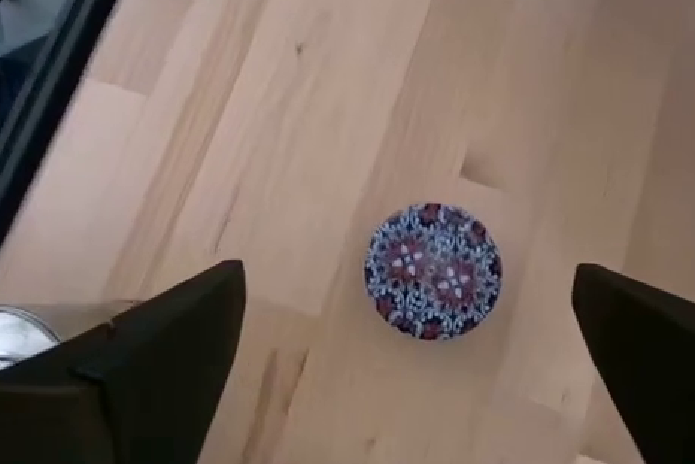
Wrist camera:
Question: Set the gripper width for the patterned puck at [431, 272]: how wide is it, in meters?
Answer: 0.061 m

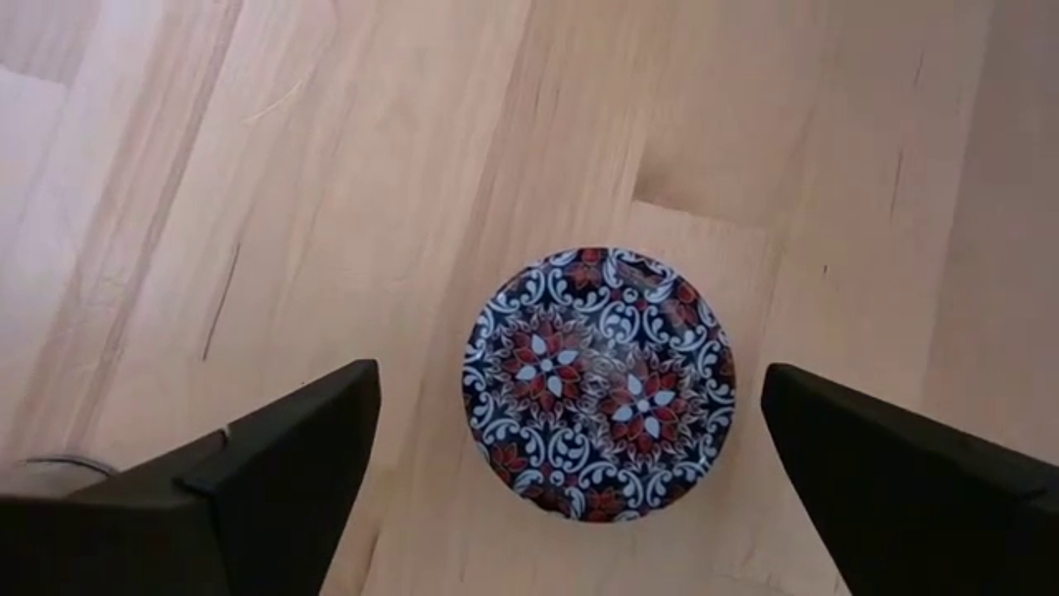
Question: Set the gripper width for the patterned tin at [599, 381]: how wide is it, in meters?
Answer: 0.060 m

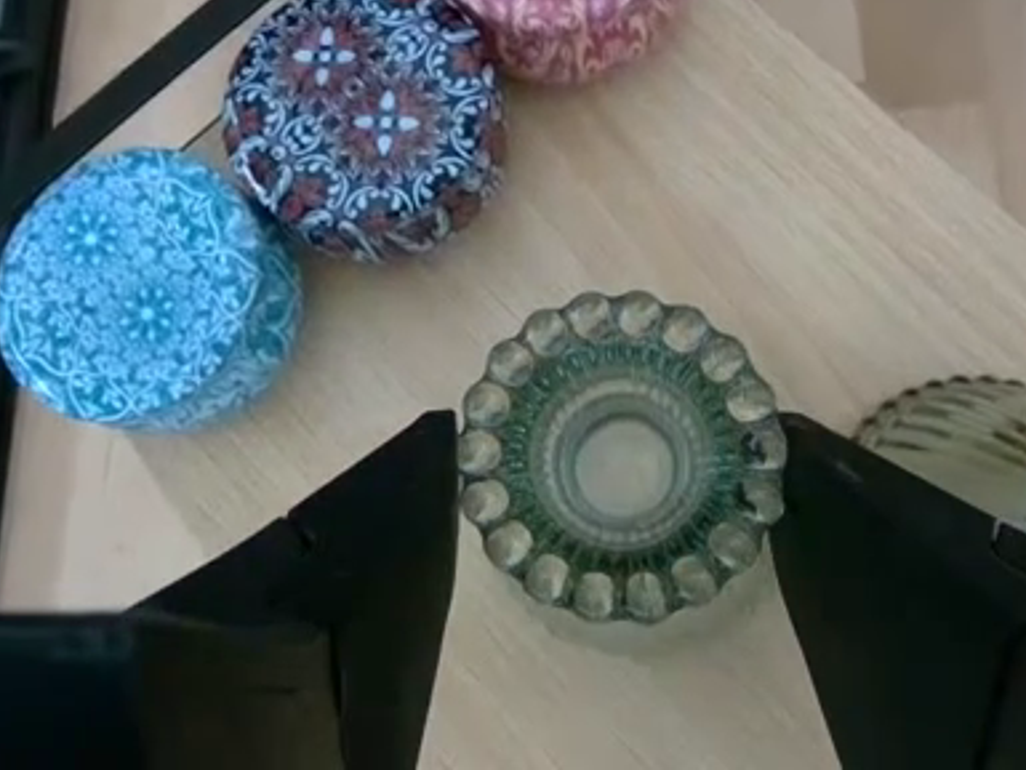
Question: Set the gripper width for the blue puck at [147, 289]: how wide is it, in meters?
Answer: 0.065 m

